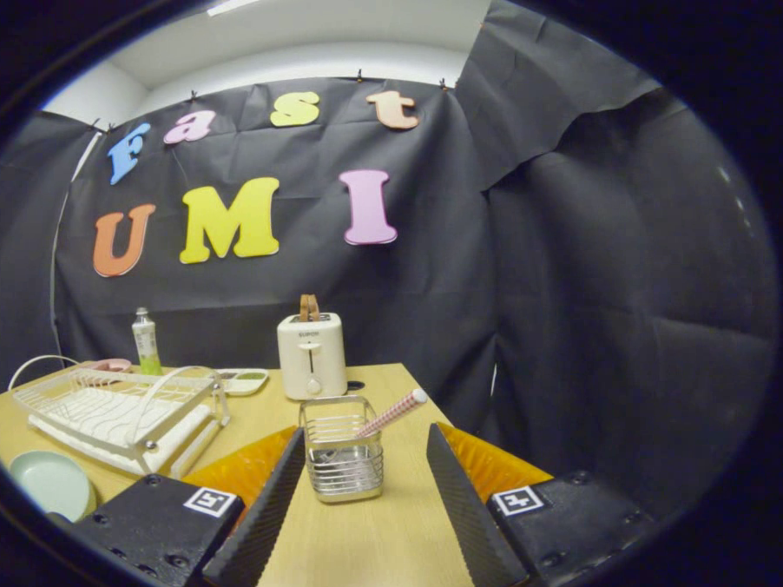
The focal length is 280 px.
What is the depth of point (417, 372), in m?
0.861
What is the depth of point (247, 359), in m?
0.781
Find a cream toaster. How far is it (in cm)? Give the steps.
Location: (310, 339)
Edges: (280, 359), (344, 353)
Span in pixels = √((344 − 280)² + (359 − 353)²) = 64 px
Real span ≈ 11.6 cm
Distance = focal length × real span / span in pixels = 280 × 11.6 / 64 = 50.8 cm
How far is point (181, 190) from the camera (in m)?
0.706
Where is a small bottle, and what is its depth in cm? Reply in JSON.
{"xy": [143, 324], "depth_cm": 51.2}
